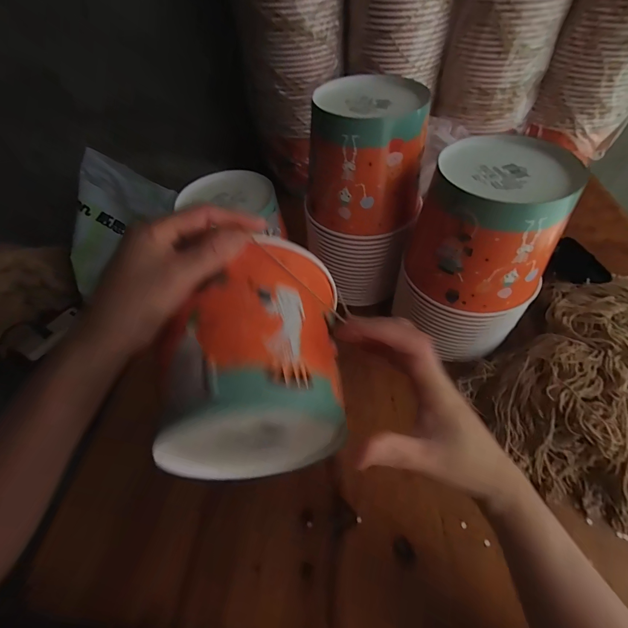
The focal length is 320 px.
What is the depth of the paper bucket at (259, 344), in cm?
25.6
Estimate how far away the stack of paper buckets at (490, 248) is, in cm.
38.7
